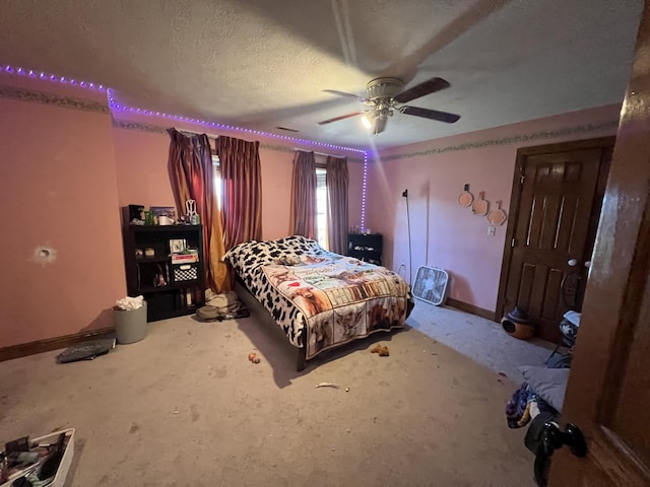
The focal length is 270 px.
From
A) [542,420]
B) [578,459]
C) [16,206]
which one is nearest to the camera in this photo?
[578,459]

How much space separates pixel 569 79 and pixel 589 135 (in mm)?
963

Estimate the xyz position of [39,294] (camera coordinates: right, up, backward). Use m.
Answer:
(-2.64, -0.47, -2.46)

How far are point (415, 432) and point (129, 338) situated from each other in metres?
2.74

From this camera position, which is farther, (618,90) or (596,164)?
(596,164)

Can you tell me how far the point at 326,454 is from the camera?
1.59 metres

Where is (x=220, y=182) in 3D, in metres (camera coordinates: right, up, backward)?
(-1.45, 0.86, -3.73)

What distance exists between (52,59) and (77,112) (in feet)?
1.77

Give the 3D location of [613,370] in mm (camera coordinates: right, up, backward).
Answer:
(575, -254, -532)

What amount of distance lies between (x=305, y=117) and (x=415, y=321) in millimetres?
2873

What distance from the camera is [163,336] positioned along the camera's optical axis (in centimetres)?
285

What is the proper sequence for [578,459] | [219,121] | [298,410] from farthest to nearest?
[219,121]
[298,410]
[578,459]

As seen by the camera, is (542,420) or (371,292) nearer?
(542,420)

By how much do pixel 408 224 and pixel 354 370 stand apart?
9.39 feet

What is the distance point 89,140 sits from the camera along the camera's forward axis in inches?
99.6

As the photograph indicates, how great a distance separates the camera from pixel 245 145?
383 centimetres

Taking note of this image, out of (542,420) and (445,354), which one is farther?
(445,354)

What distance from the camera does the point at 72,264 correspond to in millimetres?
2572

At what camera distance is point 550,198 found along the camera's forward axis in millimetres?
2943

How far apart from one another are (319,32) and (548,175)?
2880 mm

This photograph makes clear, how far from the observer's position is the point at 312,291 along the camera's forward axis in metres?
2.51

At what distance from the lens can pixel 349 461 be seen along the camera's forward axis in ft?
5.10

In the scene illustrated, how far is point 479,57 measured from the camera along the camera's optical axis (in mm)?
1794
